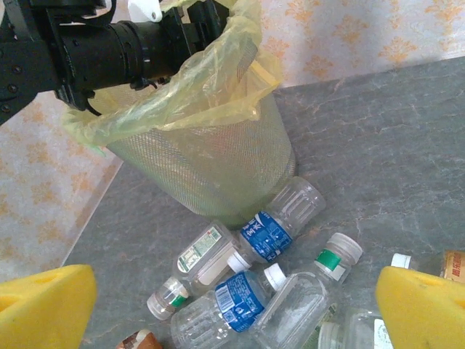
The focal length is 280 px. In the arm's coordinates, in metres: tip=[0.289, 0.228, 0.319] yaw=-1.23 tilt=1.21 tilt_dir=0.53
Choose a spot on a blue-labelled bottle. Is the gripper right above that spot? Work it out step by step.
Blue-labelled bottle: pixel (268, 234)
Going straight down, the gripper lands: below the image
Offset right in the image ≈ -0.074 m
Offset up in the image ≈ 0.153 m
Image right, in the arm's axes = (cos(yaw), sin(yaw)) = (cos(-1.23), sin(-1.23)) = (0.334, -0.942)
Image up, in the arm's axes = (-sin(yaw), cos(yaw)) = (0.942, 0.334)
Move = offset right · image right + offset up · image up = -0.074 · (0.334, -0.942) + 0.153 · (0.942, 0.334) = (0.119, 0.121) m
Target = tip + move = (0.289, 0.228) + (0.119, 0.121) = (0.408, 0.349) m
Length of the move = √(0.119² + 0.121²) = 0.170 m
Lined up (within 0.02 m)? 0.170 ≥ 0.02, so no
